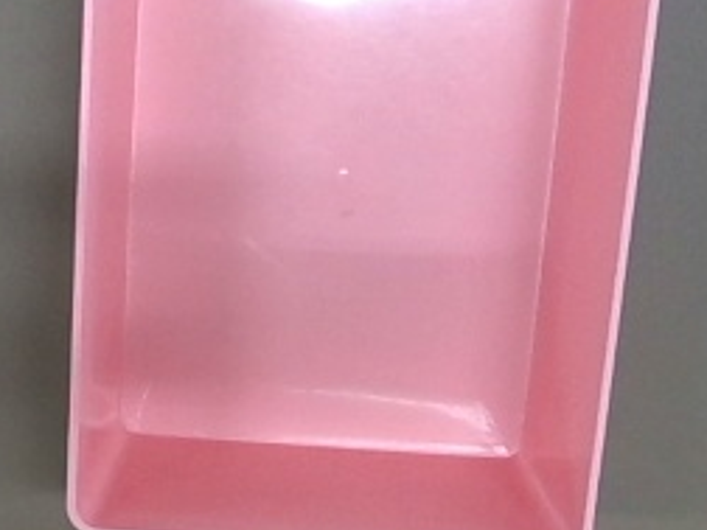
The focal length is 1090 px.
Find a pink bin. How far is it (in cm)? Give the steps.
Position in the image: (99, 169)
Edge pixels: (81, 175), (632, 209)
Size in pixels = sqrt((632 - 81)^2 + (209 - 175)^2) = 552 px
True size: about 24.4 cm
Depth = focal length * true size / size in pixels = 1090 * 24.4 / 552 = 48.2 cm
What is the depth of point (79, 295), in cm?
48.5
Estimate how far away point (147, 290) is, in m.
0.58
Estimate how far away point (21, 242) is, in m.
0.58
